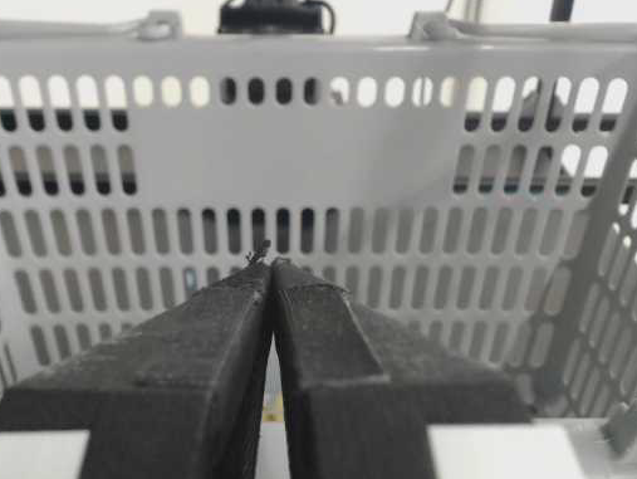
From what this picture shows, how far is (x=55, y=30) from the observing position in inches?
13.87

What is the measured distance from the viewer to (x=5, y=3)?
1.004m

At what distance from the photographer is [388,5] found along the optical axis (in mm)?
1023

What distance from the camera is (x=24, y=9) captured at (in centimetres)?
100.8
